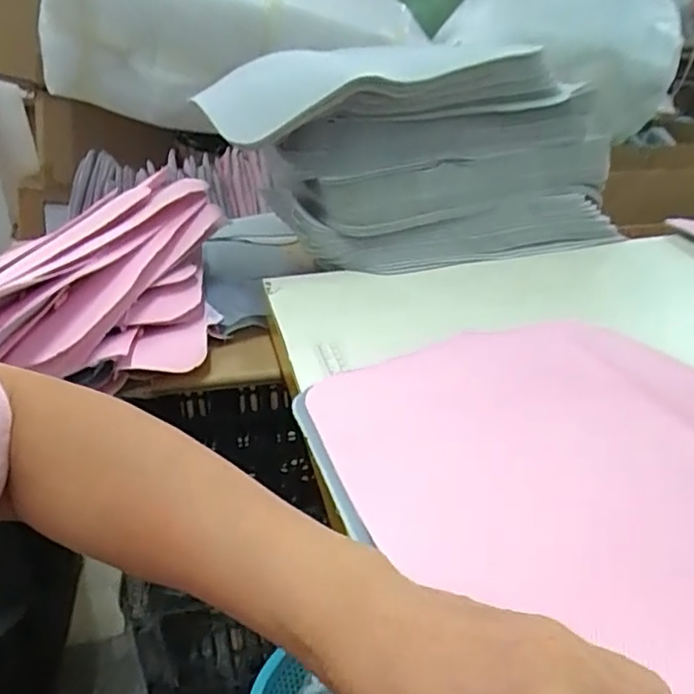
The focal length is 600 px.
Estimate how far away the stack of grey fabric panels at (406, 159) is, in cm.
68.4
